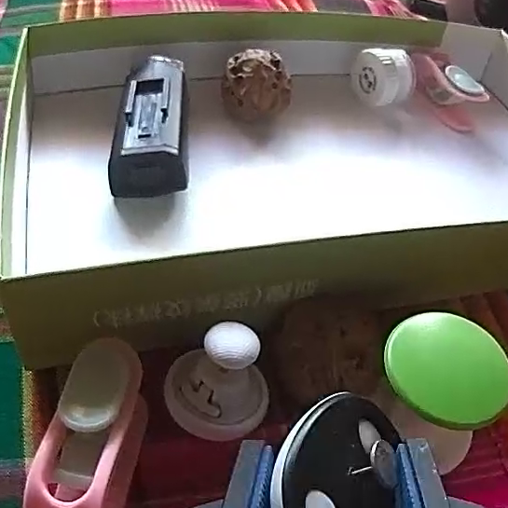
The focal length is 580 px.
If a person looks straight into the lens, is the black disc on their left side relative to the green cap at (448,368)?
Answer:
no
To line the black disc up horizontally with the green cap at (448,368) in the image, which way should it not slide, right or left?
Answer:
left
